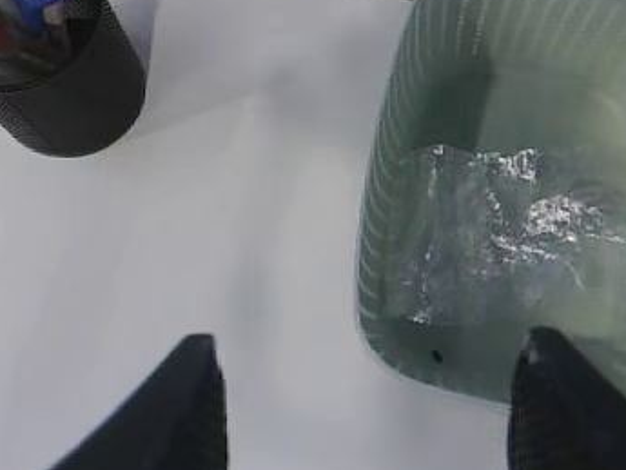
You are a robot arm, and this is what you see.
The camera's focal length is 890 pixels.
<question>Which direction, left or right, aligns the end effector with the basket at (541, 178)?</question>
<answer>My answer: right.</answer>
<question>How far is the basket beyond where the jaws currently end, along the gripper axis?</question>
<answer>About 0.300 metres along the axis.</answer>
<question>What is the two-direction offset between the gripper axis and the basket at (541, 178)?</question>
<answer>It's 0.093 metres to the right and 0.114 metres down in the gripper's frame.</answer>
